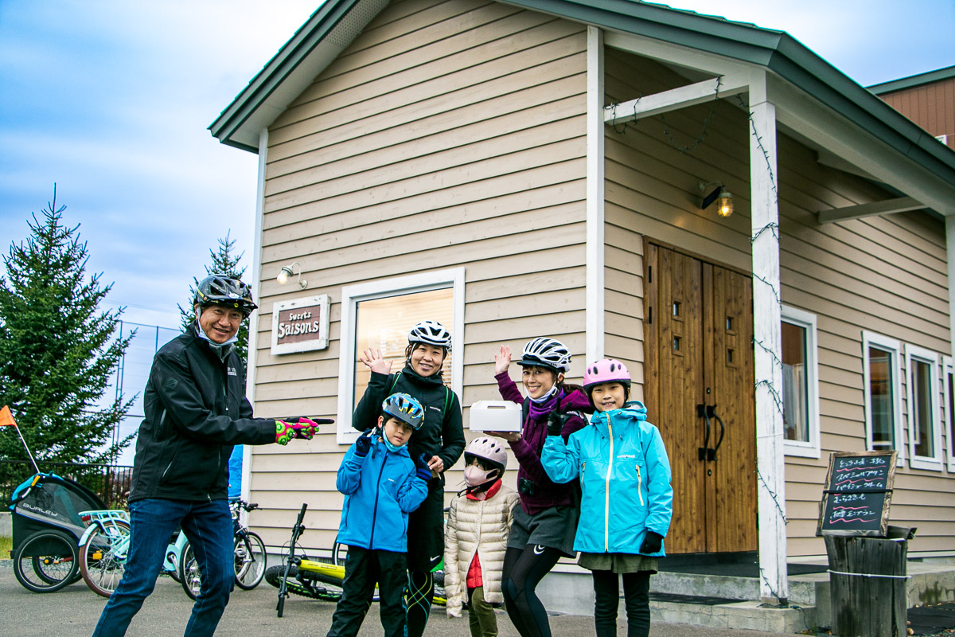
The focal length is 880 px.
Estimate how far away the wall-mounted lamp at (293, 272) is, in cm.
920.3
